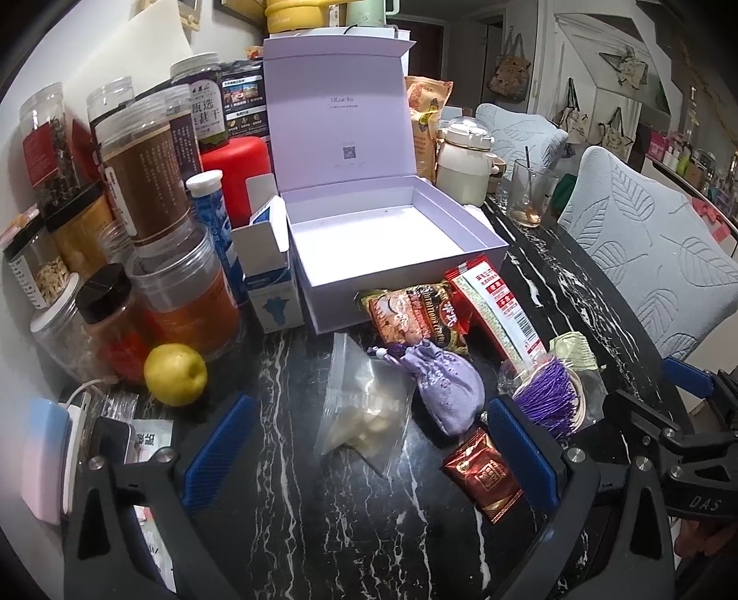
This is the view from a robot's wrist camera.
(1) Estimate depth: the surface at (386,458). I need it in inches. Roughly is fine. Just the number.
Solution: 7
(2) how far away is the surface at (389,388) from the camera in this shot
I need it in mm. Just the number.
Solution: 190
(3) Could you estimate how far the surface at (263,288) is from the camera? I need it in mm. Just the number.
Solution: 225
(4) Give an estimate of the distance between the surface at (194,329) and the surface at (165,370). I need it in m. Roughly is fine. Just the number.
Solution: 0.04
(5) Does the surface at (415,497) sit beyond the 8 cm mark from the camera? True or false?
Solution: true
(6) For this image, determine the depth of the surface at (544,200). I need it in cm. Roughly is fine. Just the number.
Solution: 39
